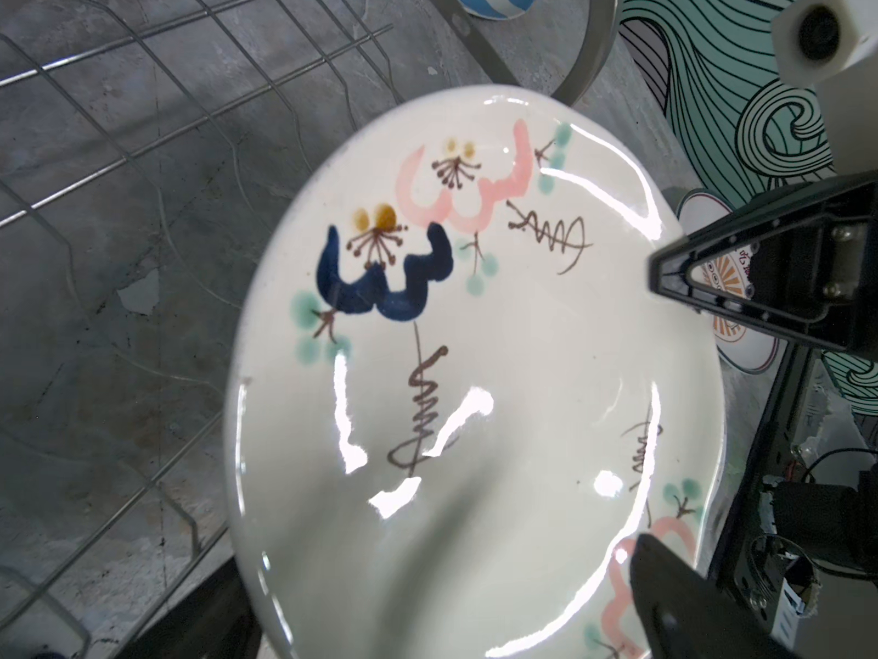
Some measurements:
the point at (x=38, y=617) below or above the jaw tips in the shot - Below.
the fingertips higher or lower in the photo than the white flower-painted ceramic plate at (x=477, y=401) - Lower.
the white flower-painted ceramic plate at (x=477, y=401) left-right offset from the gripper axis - Right by 0.4 inches.
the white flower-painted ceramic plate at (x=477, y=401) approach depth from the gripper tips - 1.7 inches.
